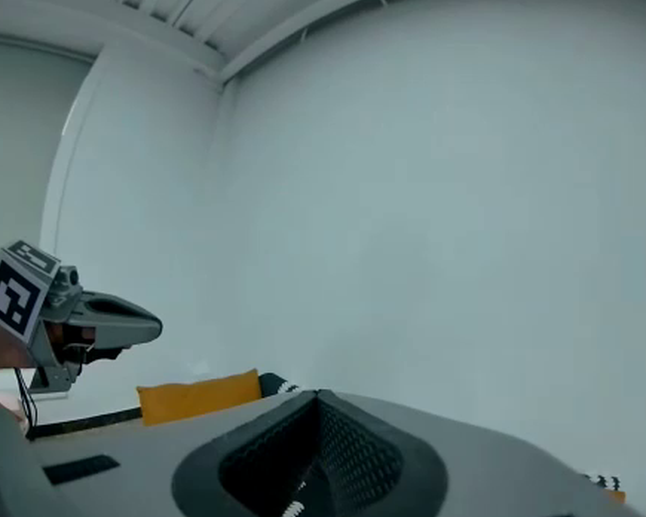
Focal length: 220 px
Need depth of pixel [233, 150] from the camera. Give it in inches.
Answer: 53.6
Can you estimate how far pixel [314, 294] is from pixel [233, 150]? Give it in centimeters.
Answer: 112.1
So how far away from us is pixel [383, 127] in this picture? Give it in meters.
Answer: 0.808
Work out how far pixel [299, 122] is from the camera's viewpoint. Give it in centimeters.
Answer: 106.6
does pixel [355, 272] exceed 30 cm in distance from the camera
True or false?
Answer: true
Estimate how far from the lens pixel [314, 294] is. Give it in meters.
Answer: 0.915
